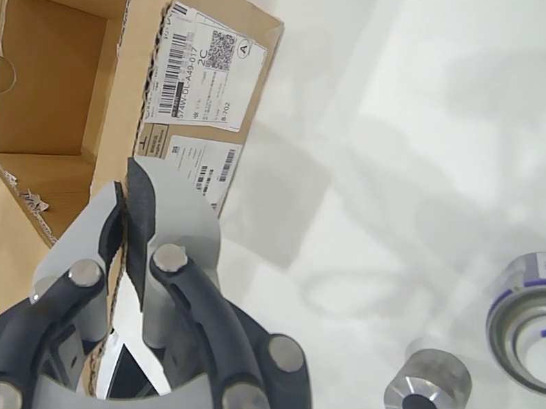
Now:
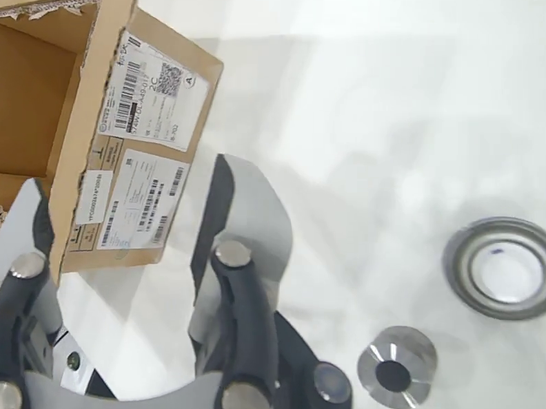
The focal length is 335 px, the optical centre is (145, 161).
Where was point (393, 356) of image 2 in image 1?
[422, 390]
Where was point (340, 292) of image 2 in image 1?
[373, 307]
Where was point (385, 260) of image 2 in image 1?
[426, 281]
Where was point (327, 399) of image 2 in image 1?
on the gripper
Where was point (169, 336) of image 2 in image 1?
hidden
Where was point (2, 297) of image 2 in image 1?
on the gripper
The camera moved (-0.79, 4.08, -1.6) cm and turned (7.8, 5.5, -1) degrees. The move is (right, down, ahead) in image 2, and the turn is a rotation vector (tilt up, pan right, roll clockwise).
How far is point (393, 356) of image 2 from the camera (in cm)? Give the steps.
In image 1: (422, 390)
Lens distortion: too large to triangulate
Depth by eye ≈ 18.6 cm
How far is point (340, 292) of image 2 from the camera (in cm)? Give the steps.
In image 1: (373, 307)
Lens distortion: too large to triangulate
Depth by eye ≈ 25.1 cm
